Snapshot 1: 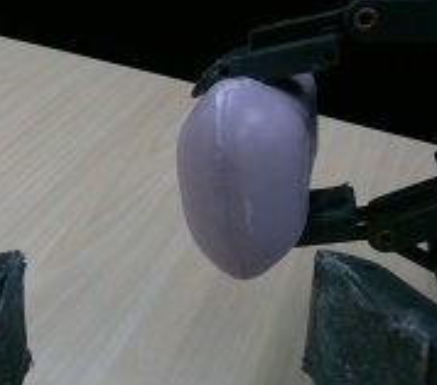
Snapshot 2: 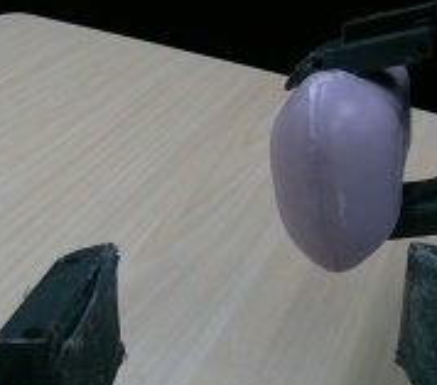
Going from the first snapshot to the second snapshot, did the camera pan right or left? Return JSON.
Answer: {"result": "left"}
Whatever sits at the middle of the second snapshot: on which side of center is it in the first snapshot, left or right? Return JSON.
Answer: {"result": "left"}
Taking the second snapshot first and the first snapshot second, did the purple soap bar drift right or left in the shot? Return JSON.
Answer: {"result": "left"}
